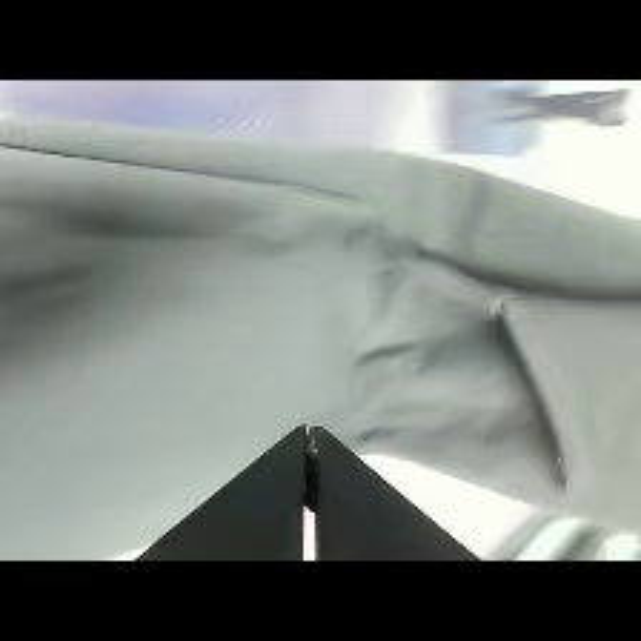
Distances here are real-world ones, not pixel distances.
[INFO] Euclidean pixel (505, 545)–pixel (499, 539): 0.02 m.
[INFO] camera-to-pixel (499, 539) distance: 0.66 m.
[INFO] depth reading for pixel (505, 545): 0.67 m.
